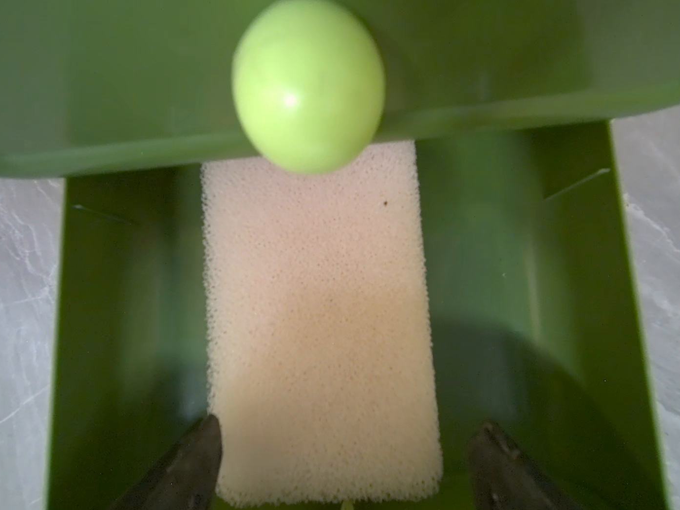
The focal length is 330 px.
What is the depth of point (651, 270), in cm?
15.6
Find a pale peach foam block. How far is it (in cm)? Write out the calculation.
Location: (321, 356)
Edges: (208, 337), (428, 319)
Size in pixels = √((428 − 208)² + (337 − 319)²) = 221 px
Physical size ≈ 7.1 cm
Distance = focal length × physical size ÷ size in pixels = 330 × 7.1 ÷ 221 = 10.6 cm
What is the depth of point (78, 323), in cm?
11.8
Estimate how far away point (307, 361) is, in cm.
10.2
